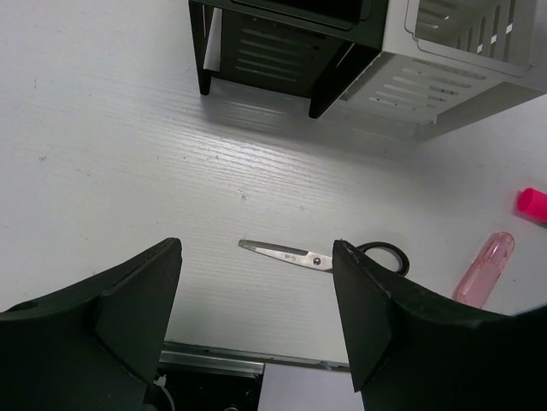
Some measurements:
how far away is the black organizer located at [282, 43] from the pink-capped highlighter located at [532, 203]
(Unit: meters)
0.292

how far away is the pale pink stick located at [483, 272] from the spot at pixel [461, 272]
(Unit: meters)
0.019

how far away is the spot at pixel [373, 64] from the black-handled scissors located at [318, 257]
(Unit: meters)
0.165

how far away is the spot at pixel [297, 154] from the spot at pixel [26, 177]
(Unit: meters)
0.231

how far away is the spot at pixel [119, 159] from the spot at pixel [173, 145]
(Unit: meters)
0.047

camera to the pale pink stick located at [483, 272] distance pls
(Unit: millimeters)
318

